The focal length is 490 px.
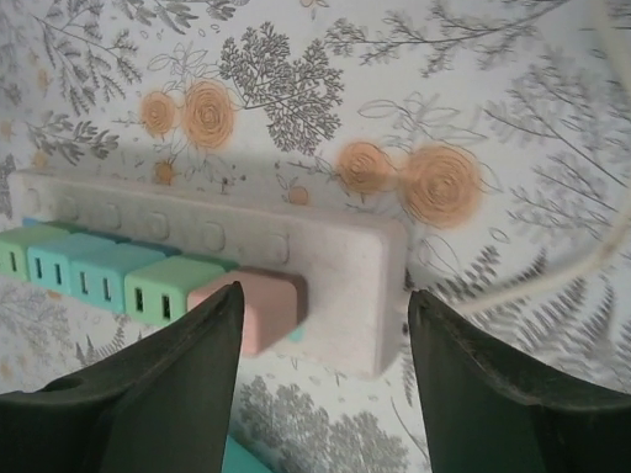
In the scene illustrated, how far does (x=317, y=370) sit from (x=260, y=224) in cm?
9.9

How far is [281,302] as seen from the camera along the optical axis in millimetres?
223

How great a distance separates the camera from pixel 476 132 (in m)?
0.217

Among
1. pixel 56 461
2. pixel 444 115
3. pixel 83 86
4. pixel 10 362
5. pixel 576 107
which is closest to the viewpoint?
pixel 56 461

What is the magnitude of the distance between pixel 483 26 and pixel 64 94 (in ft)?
0.974

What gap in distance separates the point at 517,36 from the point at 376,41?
0.065 meters

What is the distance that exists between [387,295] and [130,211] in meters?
0.169

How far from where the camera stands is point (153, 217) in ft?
0.947

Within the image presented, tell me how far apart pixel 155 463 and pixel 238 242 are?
0.187m

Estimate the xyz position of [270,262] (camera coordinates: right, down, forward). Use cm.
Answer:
(-2.3, 1.4, 25.2)

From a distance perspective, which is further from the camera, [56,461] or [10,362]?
[10,362]

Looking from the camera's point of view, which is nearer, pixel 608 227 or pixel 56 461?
pixel 56 461

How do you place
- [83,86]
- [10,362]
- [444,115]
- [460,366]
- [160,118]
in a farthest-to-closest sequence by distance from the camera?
[10,362] → [83,86] → [160,118] → [444,115] → [460,366]

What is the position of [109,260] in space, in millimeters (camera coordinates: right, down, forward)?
(-109, 13, 260)

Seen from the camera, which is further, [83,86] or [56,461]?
[83,86]

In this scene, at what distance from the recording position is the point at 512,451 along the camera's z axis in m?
0.064

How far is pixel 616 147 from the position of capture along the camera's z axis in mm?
190

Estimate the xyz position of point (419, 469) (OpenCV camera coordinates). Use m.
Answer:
(0.059, 0.131, 0.269)

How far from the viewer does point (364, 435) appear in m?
0.283

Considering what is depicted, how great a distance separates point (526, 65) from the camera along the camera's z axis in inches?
7.91

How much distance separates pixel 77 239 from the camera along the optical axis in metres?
0.294

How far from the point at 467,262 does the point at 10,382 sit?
18.76 inches

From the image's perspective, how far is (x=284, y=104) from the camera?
26.5 centimetres
